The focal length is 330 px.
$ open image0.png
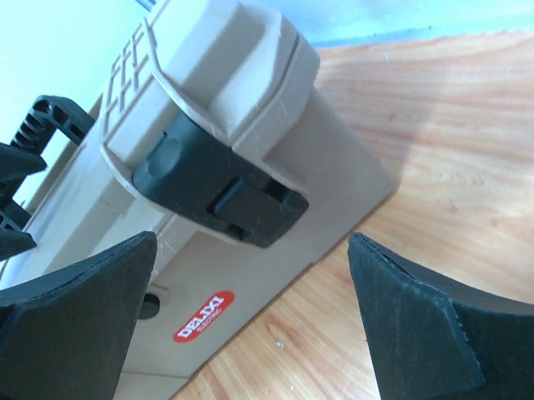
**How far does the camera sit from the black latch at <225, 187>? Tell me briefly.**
It's roughly 19.0 centimeters from the lens.

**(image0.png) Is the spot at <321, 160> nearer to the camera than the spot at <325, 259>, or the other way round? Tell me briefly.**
The spot at <321, 160>, I think.

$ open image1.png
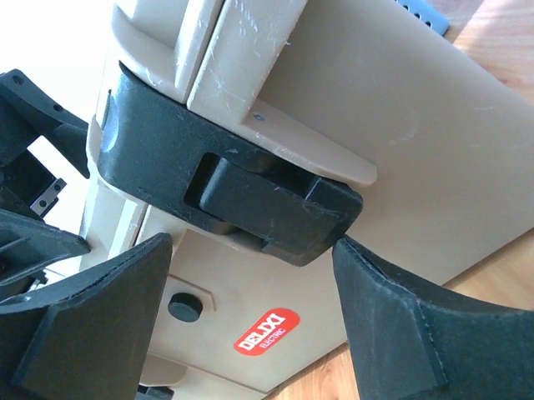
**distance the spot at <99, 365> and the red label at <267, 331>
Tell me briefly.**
Around 16.4 centimeters, point to point.

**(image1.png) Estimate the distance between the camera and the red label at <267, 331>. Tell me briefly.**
Maybe 23.5 centimeters.

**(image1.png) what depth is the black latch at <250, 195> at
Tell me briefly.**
I'd say 11.9 centimeters.

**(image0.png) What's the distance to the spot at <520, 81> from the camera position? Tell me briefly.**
Looks like 25.7 centimeters.

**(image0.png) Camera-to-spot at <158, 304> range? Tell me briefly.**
Maybe 26.2 centimeters.

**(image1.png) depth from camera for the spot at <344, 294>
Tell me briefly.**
The camera is 12.9 centimeters from the spot at <344, 294>.

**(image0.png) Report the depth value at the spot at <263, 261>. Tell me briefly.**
Approximately 28.3 centimeters.

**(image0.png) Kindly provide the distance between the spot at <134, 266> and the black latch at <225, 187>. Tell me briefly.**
They're about 7.7 centimeters apart.

